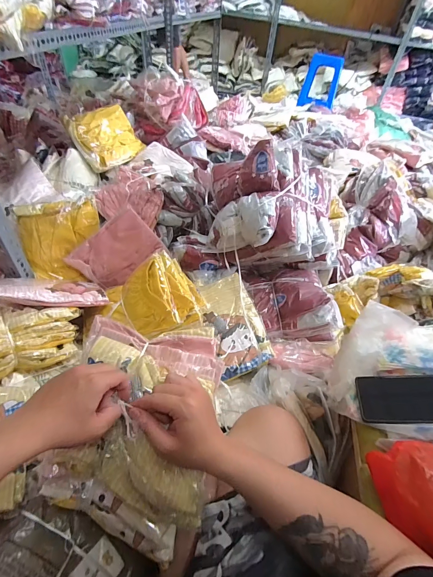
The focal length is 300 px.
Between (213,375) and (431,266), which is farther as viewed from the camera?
(431,266)

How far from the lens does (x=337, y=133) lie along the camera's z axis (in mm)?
1809

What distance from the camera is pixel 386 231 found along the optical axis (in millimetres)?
1065

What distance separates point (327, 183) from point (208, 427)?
0.89 meters

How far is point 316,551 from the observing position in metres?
0.34

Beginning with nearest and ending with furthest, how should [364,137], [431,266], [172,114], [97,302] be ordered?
[97,302], [431,266], [172,114], [364,137]

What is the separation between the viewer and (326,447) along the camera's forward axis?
1.908ft

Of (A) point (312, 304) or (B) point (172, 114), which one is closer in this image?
(A) point (312, 304)

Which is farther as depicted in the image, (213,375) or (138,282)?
(138,282)

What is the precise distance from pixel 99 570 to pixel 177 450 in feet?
0.92

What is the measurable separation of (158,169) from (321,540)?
1.09 metres

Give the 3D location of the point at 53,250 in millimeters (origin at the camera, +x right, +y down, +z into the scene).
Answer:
(-466, -109, 853)

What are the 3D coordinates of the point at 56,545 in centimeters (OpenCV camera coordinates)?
(-23.7, 38.1, 44.3)

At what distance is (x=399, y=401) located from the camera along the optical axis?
58.9cm

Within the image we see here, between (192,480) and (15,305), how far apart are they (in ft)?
1.75

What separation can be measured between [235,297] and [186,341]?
0.31m

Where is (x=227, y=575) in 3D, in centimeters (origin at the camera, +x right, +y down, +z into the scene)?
(1.4, 36.9, 38.4)

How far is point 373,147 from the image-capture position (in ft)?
5.49

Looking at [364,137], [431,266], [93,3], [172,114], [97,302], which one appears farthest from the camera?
[364,137]

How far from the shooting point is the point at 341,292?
0.94 m

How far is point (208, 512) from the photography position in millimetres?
441

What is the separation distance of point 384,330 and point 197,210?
2.234 feet

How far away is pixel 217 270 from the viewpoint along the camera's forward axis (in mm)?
916
